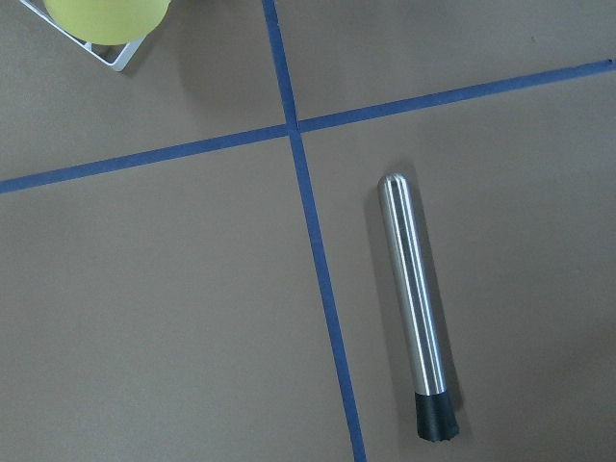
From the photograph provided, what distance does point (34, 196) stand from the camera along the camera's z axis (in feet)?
1.179

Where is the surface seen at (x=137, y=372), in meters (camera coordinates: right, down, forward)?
(-0.139, 0.112, 0.363)

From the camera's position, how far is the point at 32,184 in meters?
0.359

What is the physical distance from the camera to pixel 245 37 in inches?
14.11

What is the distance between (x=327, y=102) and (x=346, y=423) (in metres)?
0.261

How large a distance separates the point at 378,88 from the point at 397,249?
13.1cm

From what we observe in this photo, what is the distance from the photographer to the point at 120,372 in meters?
0.363

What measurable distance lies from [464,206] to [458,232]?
22 millimetres

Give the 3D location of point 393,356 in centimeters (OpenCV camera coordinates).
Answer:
(6.9, 10.0, 36.6)

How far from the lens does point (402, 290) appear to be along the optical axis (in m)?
0.348

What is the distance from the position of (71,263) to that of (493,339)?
0.348 m

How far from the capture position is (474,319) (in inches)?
14.41

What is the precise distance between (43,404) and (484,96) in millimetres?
437

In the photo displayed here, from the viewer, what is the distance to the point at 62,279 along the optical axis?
361mm

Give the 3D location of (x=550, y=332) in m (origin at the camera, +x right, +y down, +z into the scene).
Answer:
(0.198, 0.081, 0.367)

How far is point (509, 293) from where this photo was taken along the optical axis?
1.200 feet

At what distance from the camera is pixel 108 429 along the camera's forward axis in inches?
14.34

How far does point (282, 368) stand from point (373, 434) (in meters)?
0.093
